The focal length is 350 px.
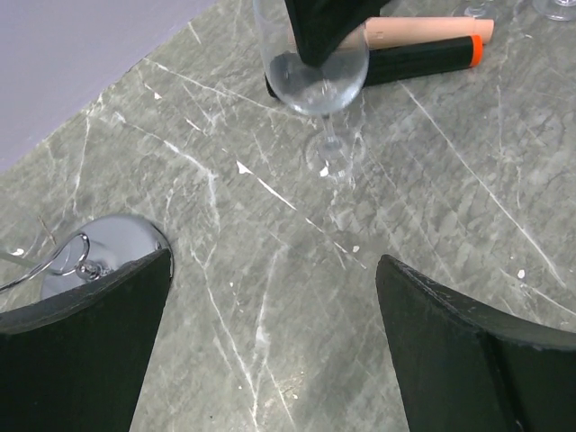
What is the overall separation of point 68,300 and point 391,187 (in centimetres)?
32.1

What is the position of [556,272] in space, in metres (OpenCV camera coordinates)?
(0.229, 0.046, 0.296)

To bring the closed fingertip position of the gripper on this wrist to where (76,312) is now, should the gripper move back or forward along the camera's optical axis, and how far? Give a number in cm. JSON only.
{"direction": "back", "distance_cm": 6.6}

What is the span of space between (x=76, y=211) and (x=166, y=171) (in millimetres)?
125

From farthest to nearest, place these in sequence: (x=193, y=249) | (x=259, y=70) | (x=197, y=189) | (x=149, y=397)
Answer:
(x=259, y=70)
(x=197, y=189)
(x=193, y=249)
(x=149, y=397)

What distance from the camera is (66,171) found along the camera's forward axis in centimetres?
47.3

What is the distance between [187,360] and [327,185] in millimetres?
222

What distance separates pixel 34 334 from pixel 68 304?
0.062ft

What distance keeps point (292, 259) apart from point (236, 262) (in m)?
0.059

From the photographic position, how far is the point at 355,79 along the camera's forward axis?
0.800ft

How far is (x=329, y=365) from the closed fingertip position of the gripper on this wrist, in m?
0.194

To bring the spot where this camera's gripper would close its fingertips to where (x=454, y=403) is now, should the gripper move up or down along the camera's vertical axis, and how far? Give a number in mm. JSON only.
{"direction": "down", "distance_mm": 25}

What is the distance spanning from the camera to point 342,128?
406 millimetres

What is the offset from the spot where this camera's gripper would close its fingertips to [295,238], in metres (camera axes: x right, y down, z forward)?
(0.015, 0.003, 0.211)

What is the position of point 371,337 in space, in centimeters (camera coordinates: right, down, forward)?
(7.3, 10.3, 30.6)

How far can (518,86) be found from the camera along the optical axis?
0.380 meters

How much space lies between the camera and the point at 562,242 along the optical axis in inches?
12.00

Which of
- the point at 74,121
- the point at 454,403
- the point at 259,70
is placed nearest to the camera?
the point at 454,403

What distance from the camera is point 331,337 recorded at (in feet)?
1.026

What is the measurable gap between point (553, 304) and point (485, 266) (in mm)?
56

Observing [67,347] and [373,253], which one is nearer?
[67,347]

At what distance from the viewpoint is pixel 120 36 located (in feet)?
1.664

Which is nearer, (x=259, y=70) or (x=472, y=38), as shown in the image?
(x=472, y=38)

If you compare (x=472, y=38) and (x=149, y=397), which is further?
(x=472, y=38)

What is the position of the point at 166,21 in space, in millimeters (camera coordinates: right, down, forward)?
(-186, -304, 538)

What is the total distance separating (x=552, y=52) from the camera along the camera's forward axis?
39.0cm

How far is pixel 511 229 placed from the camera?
31.9 centimetres
